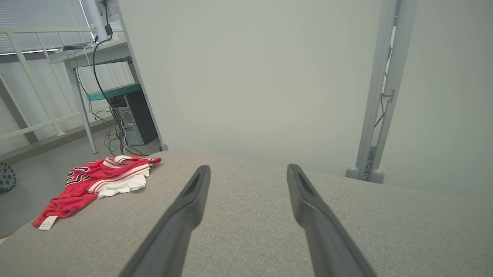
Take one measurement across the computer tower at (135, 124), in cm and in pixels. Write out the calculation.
Physical size ~ 44.7 cm
Opposite edges: (125, 94), (142, 144)
Size in pixels = sqrt((142 - 125)**2 + (144 - 94)**2) = 53 px
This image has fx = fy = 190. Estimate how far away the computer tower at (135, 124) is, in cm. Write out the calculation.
Distance = focal length * physical size / size in pixels = 190 * 44.7 / 53 = 160.2 cm
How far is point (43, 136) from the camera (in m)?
1.88
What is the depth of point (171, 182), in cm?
45.3
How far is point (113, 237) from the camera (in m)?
0.32
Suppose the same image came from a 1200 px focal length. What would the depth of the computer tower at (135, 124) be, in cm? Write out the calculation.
Distance = focal length * physical size / size in pixels = 1200 * 44.7 / 53 = 1012.1 cm
